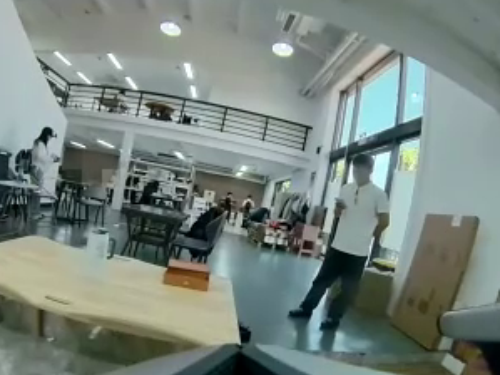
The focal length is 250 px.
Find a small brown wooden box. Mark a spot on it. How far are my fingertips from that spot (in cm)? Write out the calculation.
Where the fingertips would meet: pixel (252, 336), depth ≈ 11.0 cm
Small brown wooden box: pixel (188, 275), depth ≈ 134.9 cm
Forward = object depth - fingertip depth = 134.9 - 11.0 = 123.9 cm
Right of the fingertips ≈ -26.5 cm
Down from the fingertips ≈ 24.6 cm
Straight-line distance = √(forward² + right² + down²) = √(123.9² + (-26.5)² + 24.6²) = 129.1 cm
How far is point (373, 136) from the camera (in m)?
4.220
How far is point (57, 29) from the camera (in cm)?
545.6
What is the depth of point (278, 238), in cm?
573.3
